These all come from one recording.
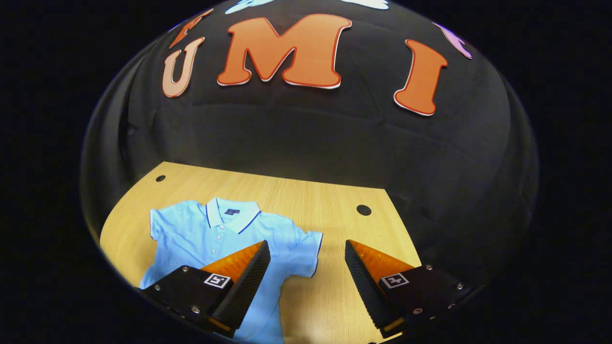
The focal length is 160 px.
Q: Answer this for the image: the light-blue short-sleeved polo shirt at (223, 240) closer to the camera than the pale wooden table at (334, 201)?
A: yes
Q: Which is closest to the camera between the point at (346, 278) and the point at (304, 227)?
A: the point at (346, 278)
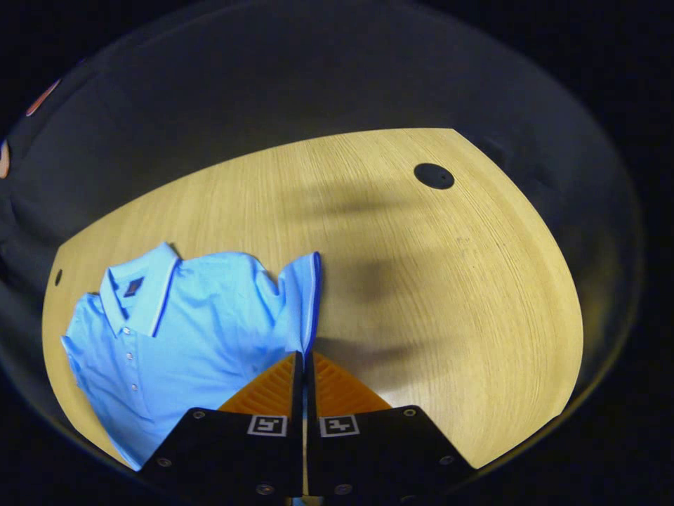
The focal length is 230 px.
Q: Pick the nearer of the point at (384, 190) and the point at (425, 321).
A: the point at (425, 321)
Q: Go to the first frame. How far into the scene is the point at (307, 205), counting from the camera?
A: 44.9 centimeters
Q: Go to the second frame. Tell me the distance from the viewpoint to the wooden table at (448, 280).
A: 17.9 centimeters
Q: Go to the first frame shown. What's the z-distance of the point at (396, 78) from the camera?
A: 29.0 centimeters
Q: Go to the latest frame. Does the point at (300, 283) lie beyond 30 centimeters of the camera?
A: no
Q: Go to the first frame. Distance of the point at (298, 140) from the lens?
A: 45.7 centimeters
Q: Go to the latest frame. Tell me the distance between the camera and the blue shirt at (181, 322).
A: 16.3 centimeters
